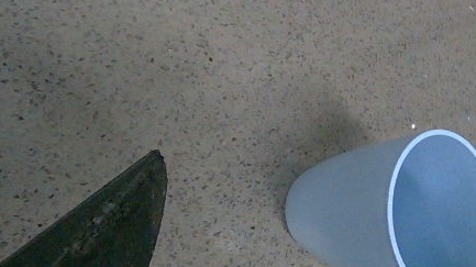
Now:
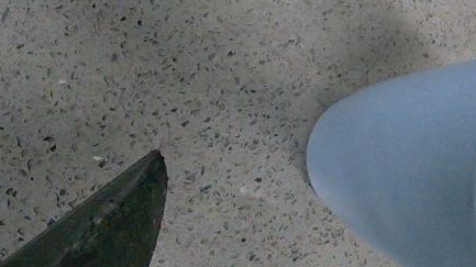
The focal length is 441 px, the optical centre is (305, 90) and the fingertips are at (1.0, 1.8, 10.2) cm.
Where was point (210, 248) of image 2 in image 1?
out of view
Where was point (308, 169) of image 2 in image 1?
[286, 220]
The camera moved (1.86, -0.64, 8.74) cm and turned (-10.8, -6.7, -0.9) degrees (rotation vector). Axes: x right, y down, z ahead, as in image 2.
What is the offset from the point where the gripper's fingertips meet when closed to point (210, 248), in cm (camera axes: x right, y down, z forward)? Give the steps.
In image 1: out of view, so can't triangulate
Depth by eye: about 17.0 cm
Right of the camera = (x - centre x) * depth / focal length = (210 - 305) * 17.0 / 441 = -3.7 cm
Down from the camera = (y - centre y) * depth / focal length = (248 - 90) * 17.0 / 441 = 6.1 cm
From the fingertips = (right, down, depth) - fingertips = (-3.7, 6.1, 17.0) - (1.0, 1.8, 10.2) = (-4.7, 4.3, 6.8) cm
Between the fingers? no
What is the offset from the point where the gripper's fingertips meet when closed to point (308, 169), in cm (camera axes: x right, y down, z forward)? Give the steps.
In image 1: (286, 220)
Lens distortion: small
Corrected for the turn = (286, 220) rotated by (10.8, 6.7, 0.9) degrees = (336, 134)
Parallax in y = 134 - 169 = -35 px
Pixels from centre = 134 - 90 = 44 px
Depth = (focal length * move down - pixels from centre * move ahead) / parallax = (441 * (-0.64) - 44 * 8.74) / (-35) = (-282.24 - 384.56) / (-35) = -666.8 / (-35) = 19.1 cm
Right of the camera = (x - centre x) * depth / focal length = (308 - 305) * 19.1 / 441 = 0.1 cm
Down from the camera = (y - centre y) * depth / focal length = (169 - 90) * 19.1 / 441 = 3.4 cm
From the fingertips = (right, down, depth) - fingertips = (0.1, 3.4, 19.1) - (1.0, 1.8, 10.2) = (-0.9, 1.6, 8.9) cm
Between the fingers? no
